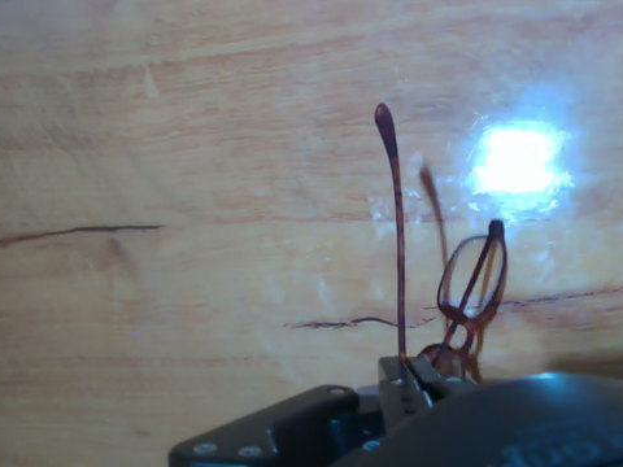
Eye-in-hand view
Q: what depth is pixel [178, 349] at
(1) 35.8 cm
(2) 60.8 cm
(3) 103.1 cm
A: (1)
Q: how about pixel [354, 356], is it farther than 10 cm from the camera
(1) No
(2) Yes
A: (2)
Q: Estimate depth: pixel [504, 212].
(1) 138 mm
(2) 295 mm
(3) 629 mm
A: (2)
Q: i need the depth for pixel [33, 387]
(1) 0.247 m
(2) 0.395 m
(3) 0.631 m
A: (2)
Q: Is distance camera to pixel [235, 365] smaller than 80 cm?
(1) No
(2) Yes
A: (2)
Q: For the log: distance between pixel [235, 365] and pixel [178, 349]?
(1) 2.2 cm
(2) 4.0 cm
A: (2)
